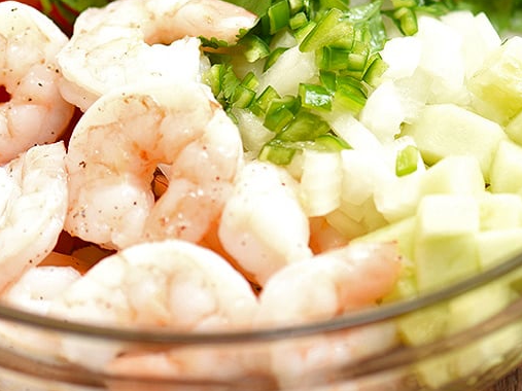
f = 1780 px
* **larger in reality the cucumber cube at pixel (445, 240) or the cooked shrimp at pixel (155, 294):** The cooked shrimp.
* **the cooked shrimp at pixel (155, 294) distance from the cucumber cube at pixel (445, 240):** 2.4 inches.
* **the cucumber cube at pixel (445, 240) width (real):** 0.5 inches.
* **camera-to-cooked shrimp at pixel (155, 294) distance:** 13.8 inches.
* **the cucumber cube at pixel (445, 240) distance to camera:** 14.2 inches.
